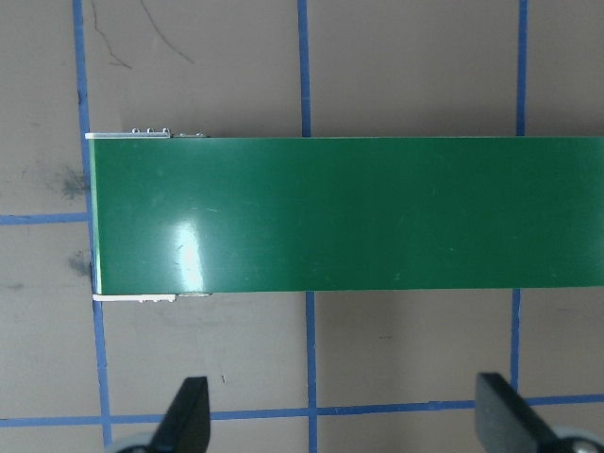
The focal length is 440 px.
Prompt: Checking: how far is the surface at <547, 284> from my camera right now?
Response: 43.9cm.

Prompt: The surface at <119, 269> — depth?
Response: 42.2cm.

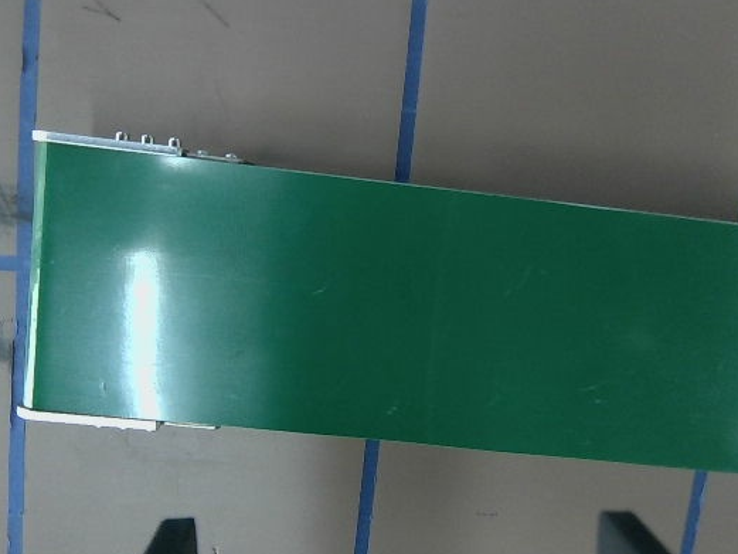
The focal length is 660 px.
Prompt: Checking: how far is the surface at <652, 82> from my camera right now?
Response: 44.5cm.

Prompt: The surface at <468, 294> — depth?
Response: 37.9cm.

